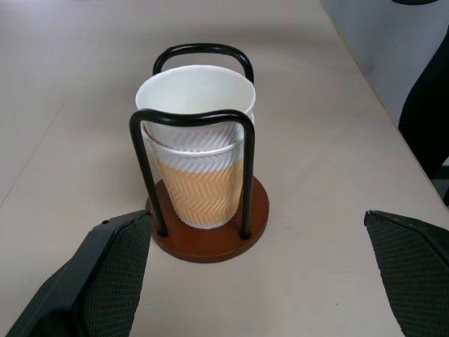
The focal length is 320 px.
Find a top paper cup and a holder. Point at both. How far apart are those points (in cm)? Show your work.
Top paper cup: pixel (194, 88), depth: about 21.6 cm
Holder: pixel (192, 245), depth: about 23.9 cm
Offset across the image: about 11.0 cm
Depth offset = 23.9 - 21.6 = 2.3 cm
Total distance = sqrt(offset across the image^2 + depth offset^2) = sqrt(11.0^2 + 2.3^2) = 11.2 cm
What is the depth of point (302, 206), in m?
0.277
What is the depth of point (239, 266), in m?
0.245
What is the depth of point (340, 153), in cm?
31.7
